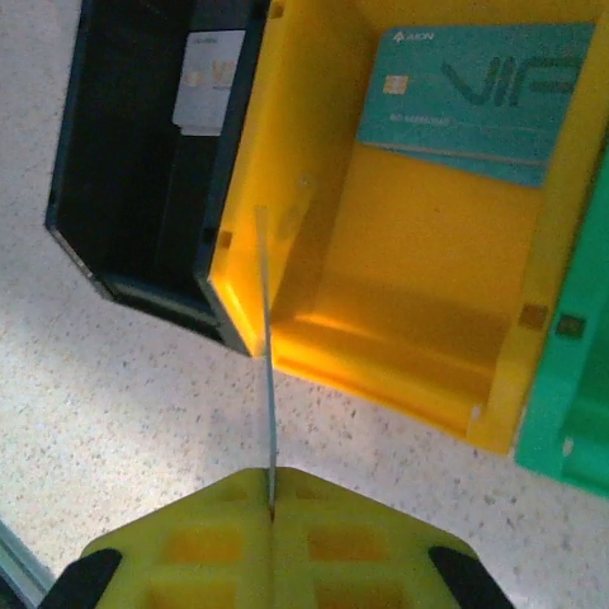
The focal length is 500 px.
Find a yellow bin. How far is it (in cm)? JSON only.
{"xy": [418, 272], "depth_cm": 23.1}
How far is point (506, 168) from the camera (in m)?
0.208
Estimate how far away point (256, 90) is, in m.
0.191
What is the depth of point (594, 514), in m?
0.198
